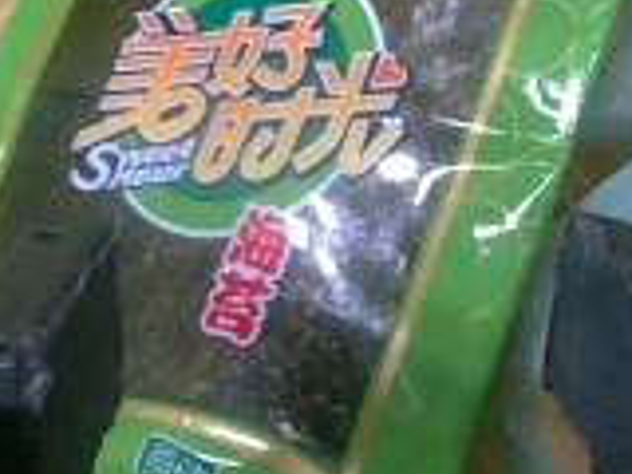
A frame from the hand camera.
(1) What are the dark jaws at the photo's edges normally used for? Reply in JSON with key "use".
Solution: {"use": "gripping objects"}
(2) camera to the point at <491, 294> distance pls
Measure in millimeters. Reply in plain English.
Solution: In this image, the depth of the point at <491, 294> is roughly 114 mm.
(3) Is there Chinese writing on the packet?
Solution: Yes, there is
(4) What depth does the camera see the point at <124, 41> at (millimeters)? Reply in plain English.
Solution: The camera sees the point at <124, 41> at a depth of 152 mm.
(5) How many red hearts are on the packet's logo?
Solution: One heart
